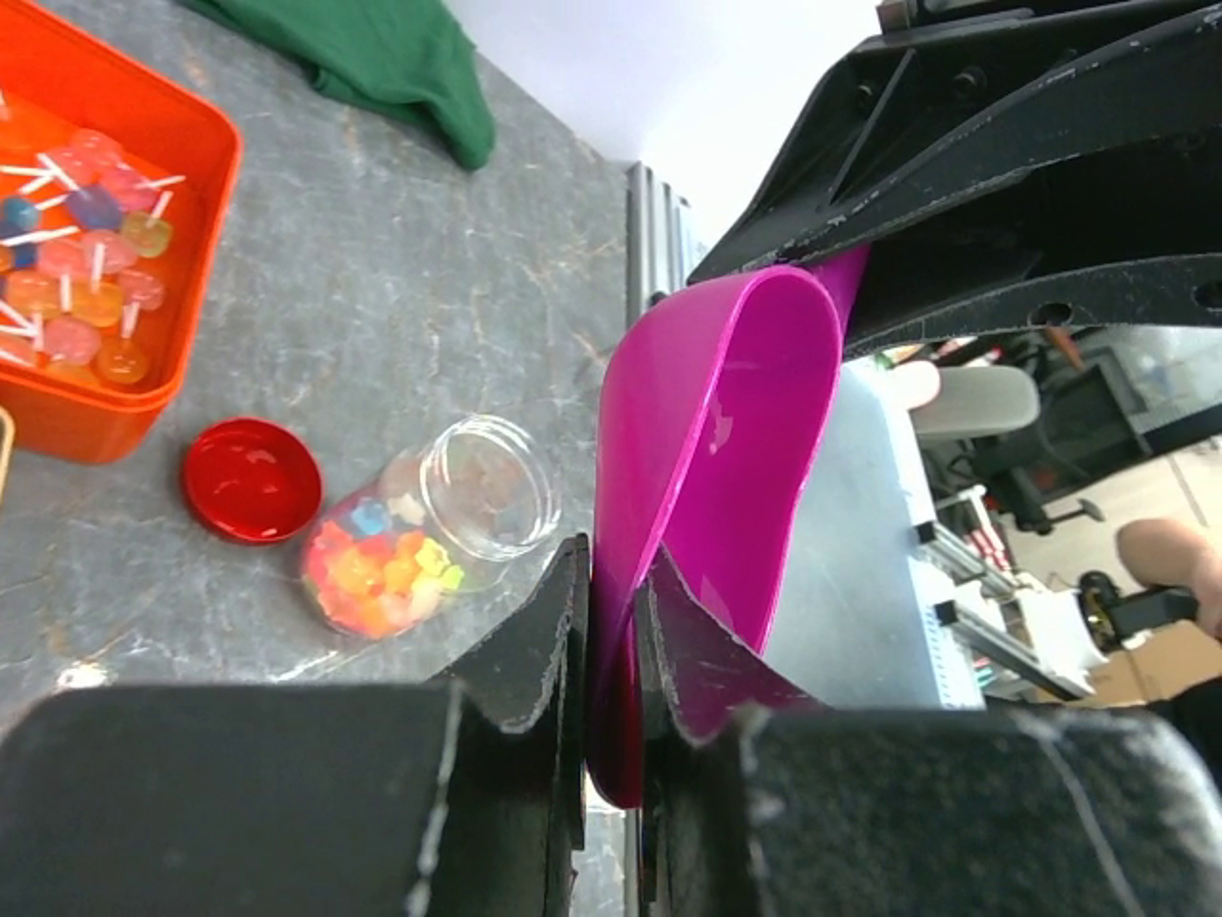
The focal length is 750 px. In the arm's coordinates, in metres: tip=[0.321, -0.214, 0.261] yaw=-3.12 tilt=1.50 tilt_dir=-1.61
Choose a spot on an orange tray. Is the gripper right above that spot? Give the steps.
Orange tray: at (58, 67)
Going straight down, the gripper lands at: (213, 768)
Error right in the picture ≈ -0.165 m
Error up in the picture ≈ 0.285 m
Picture right, in the arm's axes = (cos(yaw), sin(yaw)) = (cos(-3.12), sin(-3.12)) = (-1.000, -0.022)
Picture up, in the arm's axes = (-sin(yaw), cos(yaw)) = (0.022, -1.000)
Move = error right × picture right + error up × picture up = -0.165 × (-1.000, -0.022) + 0.285 × (0.022, -1.000) = (0.171, -0.281) m
New position = tip + move = (0.321, -0.214) + (0.171, -0.281) = (0.492, -0.495) m
Length of the move = √(0.171² + (-0.281)²) = 0.329 m
Lined up (within 0.02 m)? 0.329 ≥ 0.02, so no
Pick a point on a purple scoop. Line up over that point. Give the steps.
Purple scoop: at (749, 392)
Going straight down, the gripper lands at: (213, 768)
Error right in the picture ≈ 0.036 m
Error up in the picture ≈ 0.053 m
Picture right, in the arm's axes = (cos(yaw), sin(yaw)) = (cos(-3.12), sin(-3.12)) = (-1.000, -0.022)
Picture up, in the arm's axes = (-sin(yaw), cos(yaw)) = (0.022, -1.000)
Move = error right × picture right + error up × picture up = 0.036 × (-1.000, -0.022) + 0.053 × (0.022, -1.000) = (-0.035, -0.054) m
New position = tip + move = (0.321, -0.214) + (-0.035, -0.054) = (0.286, -0.268) m
Length of the move = √((-0.035)² + (-0.054)²) = 0.064 m
Already lined up (within 0.02 m)? 0.064 ≥ 0.02, so no
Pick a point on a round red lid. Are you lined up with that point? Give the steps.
Round red lid: at (252, 478)
Going straight down, the gripper lands at: (213, 768)
Error right in the picture ≈ -0.020 m (as if seen from straight overhead; perspective puts the point's pixel right of the landing spot)
Error up in the picture ≈ 0.133 m
Picture right, in the arm's axes = (cos(yaw), sin(yaw)) = (cos(-3.12), sin(-3.12)) = (-1.000, -0.022)
Picture up, in the arm's axes = (-sin(yaw), cos(yaw)) = (0.022, -1.000)
Move = error right × picture right + error up × picture up = -0.020 × (-1.000, -0.022) + 0.133 × (0.022, -1.000) = (0.023, -0.133) m
New position = tip + move = (0.321, -0.214) + (0.023, -0.133) = (0.344, -0.347) m
Length of the move = √(0.023² + (-0.133)²) = 0.135 m
Lined up (within 0.02 m)? 0.135 ≥ 0.02, so no
